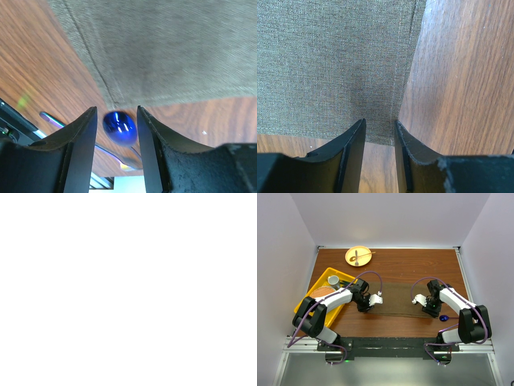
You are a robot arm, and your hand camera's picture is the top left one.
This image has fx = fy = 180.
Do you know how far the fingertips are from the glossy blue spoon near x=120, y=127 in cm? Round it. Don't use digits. Six centimetres
